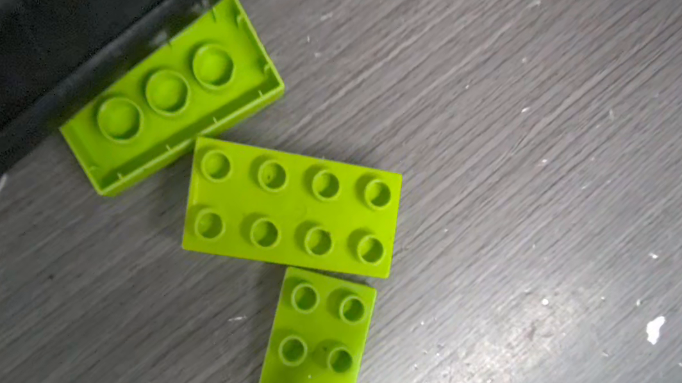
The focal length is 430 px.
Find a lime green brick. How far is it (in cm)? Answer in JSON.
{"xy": [321, 325], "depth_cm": 14.2}
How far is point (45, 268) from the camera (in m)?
0.14
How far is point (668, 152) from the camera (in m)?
0.17
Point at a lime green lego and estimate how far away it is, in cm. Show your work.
Position in the image: (206, 80)
Edge pixels: (74, 153), (259, 42)
Size in pixels = sqrt((259 - 74)^2 + (153 - 42)^2) = 216 px
Actual size ≈ 6.4 cm
Depth = focal length * actual size / size in pixels = 430 * 6.4 / 216 = 12.7 cm
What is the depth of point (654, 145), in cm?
17.1
